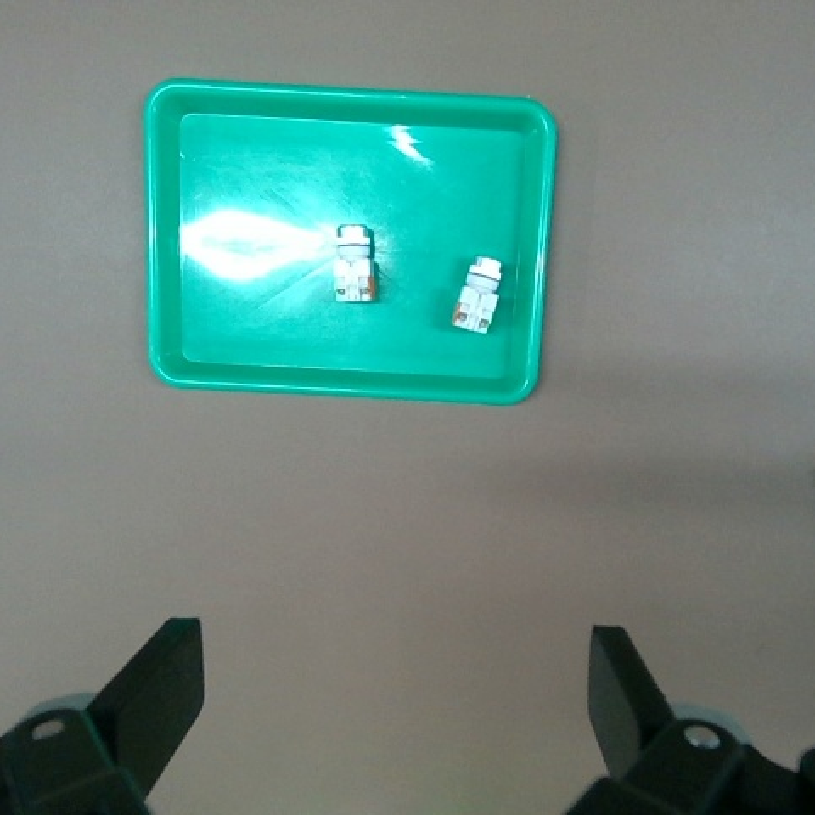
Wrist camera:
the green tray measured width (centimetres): 34
